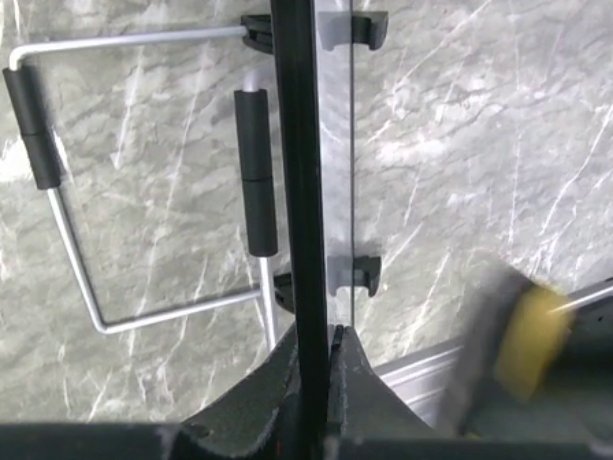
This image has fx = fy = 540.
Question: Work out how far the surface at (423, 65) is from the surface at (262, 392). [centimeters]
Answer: about 26.6 centimeters

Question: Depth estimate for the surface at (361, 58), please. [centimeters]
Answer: about 29.9 centimeters

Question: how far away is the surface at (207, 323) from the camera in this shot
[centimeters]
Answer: about 33.3 centimeters

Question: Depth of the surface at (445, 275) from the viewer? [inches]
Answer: about 15.7 inches

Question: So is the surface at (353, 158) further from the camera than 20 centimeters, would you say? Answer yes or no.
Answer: yes

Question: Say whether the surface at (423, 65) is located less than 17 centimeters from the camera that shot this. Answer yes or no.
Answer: no

